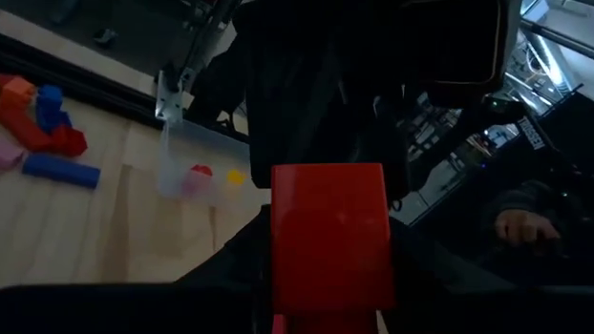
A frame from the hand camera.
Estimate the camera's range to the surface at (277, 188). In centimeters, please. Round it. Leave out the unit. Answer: 9
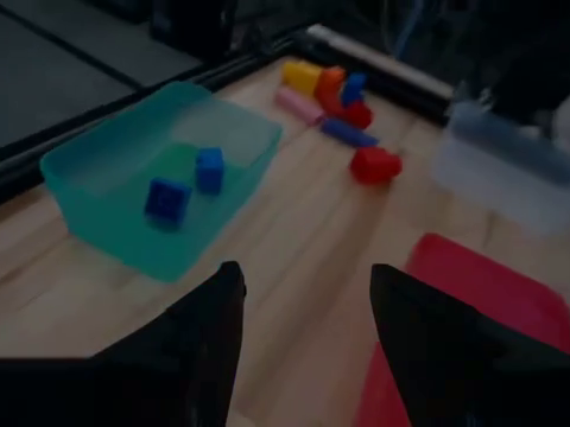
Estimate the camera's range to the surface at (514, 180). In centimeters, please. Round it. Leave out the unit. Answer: 46
